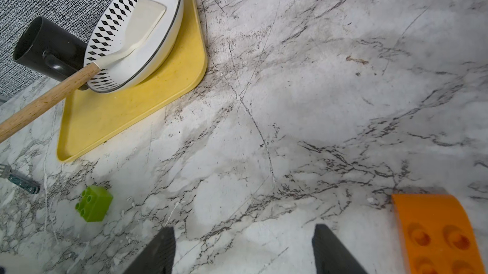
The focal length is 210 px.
Prompt: How far to the side of the end effector does the yellow plastic tray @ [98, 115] lie? Tell me briefly.
Response: Probably 0.245 m to the left.

Prompt: How would you describe where the wooden-handled spatula is, relative to the fingers, on all three gripper axes? Use a full sentence.
Response: Move the gripper 0.162 m to the left, 0.084 m up and 0.333 m forward.

Prompt: how much further forward from the gripper tips to the yellow plastic tray
Tell me briefly.
Response: The yellow plastic tray is 0.257 m ahead.

Prompt: How long is a straight line from the fingertips to the wooden handle? Tell me briefly.
Response: 0.339 m in a straight line.

